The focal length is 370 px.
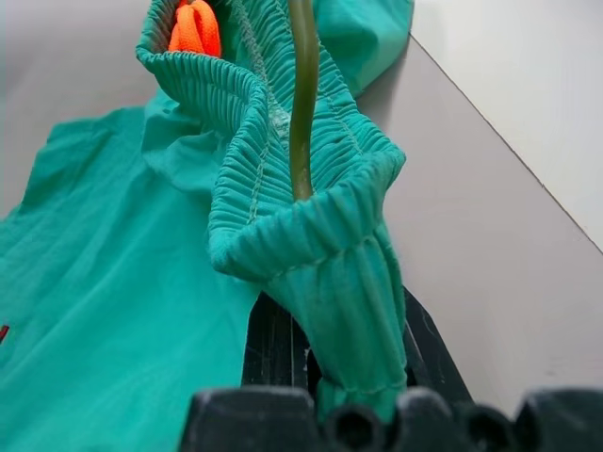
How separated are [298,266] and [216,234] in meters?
0.022

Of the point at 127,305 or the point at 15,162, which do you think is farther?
the point at 15,162

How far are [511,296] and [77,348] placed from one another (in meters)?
0.243

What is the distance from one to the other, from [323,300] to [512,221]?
0.229 m

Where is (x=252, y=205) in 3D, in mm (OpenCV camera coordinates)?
(-10, -4, 82)

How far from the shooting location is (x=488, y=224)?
243 mm

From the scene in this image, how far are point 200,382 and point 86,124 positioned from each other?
18.7cm

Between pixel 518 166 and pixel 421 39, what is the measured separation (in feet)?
0.485

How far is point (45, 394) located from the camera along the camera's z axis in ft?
0.595

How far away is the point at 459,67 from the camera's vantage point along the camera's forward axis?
1.031ft

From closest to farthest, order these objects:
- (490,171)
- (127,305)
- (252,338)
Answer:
(252,338)
(127,305)
(490,171)

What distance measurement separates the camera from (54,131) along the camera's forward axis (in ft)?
0.795

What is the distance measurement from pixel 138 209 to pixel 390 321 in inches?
7.78

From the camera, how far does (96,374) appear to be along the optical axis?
0.603ft

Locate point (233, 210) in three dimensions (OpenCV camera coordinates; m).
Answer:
(-0.014, -0.003, 0.079)

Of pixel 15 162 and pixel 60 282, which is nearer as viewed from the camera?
pixel 60 282

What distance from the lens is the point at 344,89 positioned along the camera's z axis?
103mm

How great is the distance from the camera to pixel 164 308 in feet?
0.642

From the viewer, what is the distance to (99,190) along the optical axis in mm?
234

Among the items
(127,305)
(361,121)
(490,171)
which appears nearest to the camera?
(361,121)

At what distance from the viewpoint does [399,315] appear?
64 millimetres

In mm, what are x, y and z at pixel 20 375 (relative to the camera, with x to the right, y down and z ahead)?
(-138, 75, 181)
